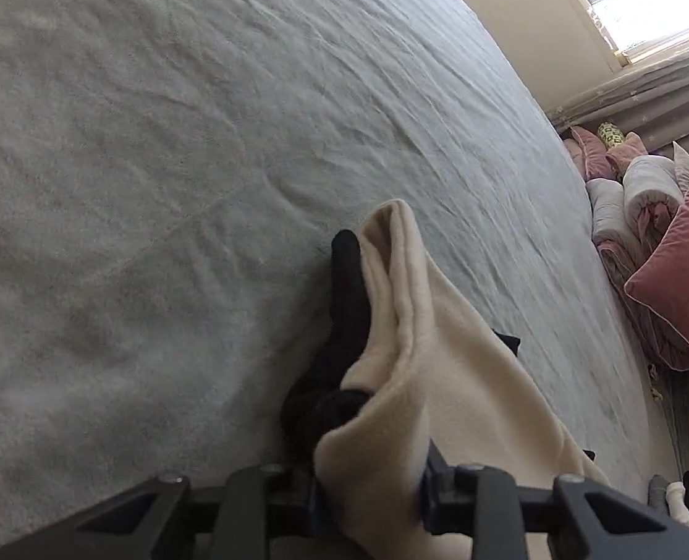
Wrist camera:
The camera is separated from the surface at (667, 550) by 2 in.
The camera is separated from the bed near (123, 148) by 6 in.
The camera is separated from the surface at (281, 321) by 7 in.
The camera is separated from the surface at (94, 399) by 4 in.
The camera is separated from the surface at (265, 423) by 6 in.
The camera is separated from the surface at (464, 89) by 23 in.
